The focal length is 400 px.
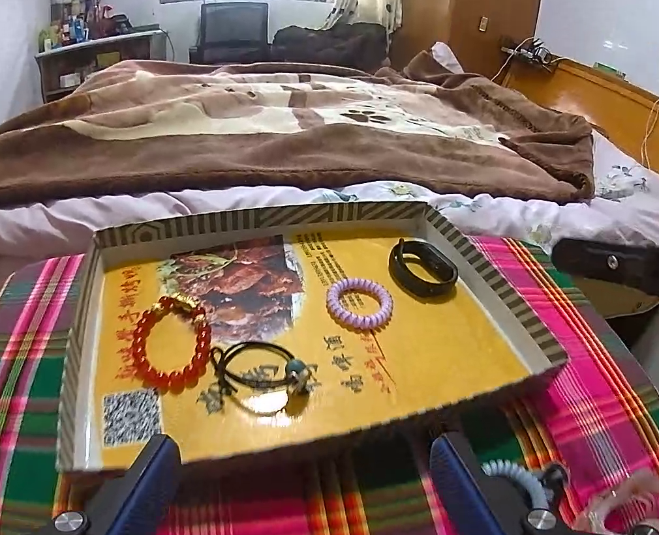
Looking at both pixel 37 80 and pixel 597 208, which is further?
pixel 37 80

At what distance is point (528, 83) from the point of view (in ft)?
5.80

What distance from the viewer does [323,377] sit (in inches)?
9.79

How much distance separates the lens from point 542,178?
2.911ft

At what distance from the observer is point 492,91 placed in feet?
4.81

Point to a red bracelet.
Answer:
(173, 345)

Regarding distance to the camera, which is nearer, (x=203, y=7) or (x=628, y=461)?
(x=628, y=461)

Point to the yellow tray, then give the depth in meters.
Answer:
(502,292), 0.316 meters

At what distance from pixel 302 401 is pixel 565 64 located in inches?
80.80

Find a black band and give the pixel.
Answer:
[422, 261]

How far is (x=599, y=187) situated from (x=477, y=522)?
1180mm

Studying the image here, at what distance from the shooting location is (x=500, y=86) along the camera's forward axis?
1.51 metres

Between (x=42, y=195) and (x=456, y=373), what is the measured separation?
0.60 metres

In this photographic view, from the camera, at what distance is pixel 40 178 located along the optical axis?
1.671 feet

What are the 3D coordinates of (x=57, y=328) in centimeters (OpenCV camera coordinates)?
(-21.0, 4.0, 25.7)

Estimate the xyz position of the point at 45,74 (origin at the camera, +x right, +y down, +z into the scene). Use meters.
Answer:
(-1.624, -1.236, 1.736)

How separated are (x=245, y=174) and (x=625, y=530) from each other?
0.62 metres

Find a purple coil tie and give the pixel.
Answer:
(359,299)

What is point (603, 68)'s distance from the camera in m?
1.34

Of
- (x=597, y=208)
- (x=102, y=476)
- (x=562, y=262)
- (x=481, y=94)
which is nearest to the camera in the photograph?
(x=102, y=476)

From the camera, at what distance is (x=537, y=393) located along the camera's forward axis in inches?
10.26
